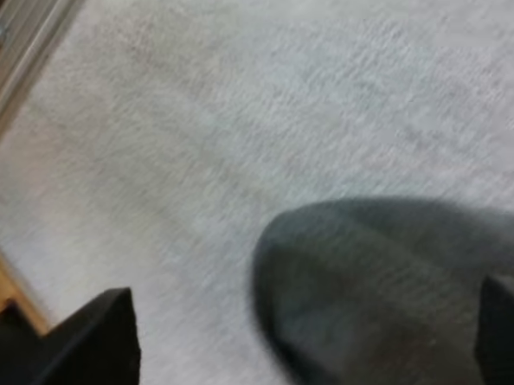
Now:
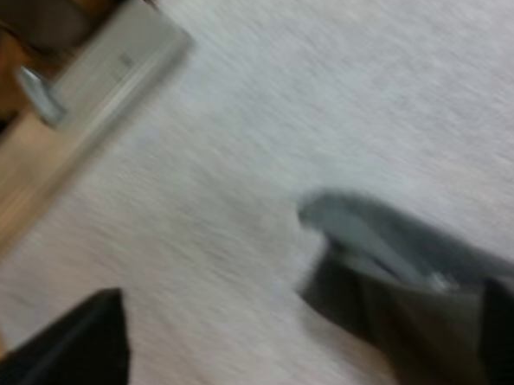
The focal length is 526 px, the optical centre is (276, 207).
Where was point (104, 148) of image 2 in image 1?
[49, 58]
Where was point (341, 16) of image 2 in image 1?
out of view
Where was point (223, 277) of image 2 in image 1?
[159, 125]
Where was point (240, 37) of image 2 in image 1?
out of view
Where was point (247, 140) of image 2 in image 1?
[163, 14]
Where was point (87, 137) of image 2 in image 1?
[33, 51]
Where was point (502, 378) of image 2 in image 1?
on the gripper
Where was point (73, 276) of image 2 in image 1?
[39, 164]
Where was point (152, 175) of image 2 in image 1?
[91, 66]
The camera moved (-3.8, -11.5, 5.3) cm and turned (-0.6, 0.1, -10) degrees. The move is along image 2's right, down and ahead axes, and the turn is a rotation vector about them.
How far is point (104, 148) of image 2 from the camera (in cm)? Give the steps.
Same point in image 1: (49, 58)
Lens distortion: small
Without the rotation = (49, 58) rotated by (0.6, -0.1, 10) degrees = (77, 15)
Disparity in y = 15 − 148 = -133 px
Pixels from centre = 15 − 207 = -192 px
Depth = (focal length × move down − pixels from centre × move ahead) ÷ disparity = (526 × (-11.5) − (-192) × 5.3) ÷ (-133) = (-6049 − (-1017.6)) ÷ (-133) = -5031.4 ÷ (-133) = 37.8 cm
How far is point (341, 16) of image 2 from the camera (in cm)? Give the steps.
Same point in image 1: out of view, so can't triangulate
Estimated depth ≈ 33.2 cm
